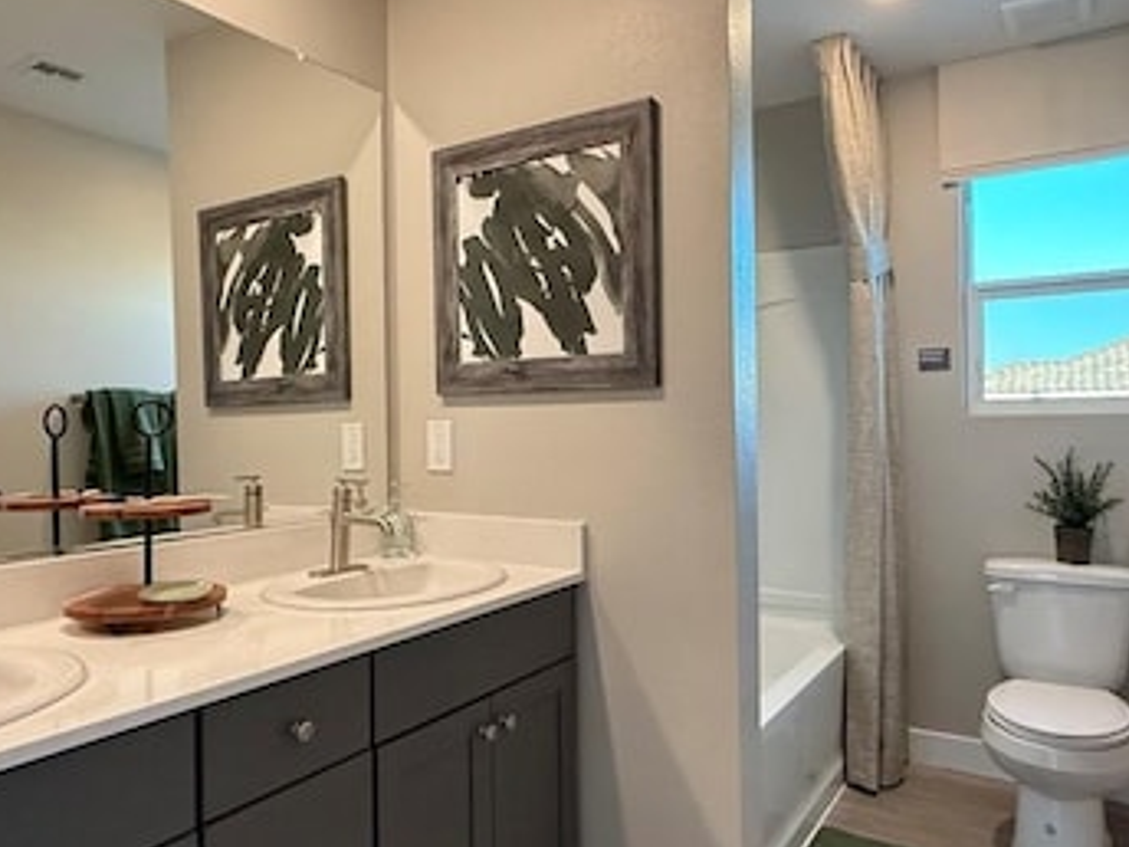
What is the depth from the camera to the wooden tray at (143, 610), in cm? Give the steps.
Edges: (63, 611), (225, 609)
True span across the line of sight ≈ 27.3 cm
Span in the image = sqrt((225 - 63)^2 + (611 - 609)^2) = 162 px
Focal length ≈ 820 px
Distance from the camera = focal length * true span / span in the image = 820 * 27.3 / 162 = 138.2 cm
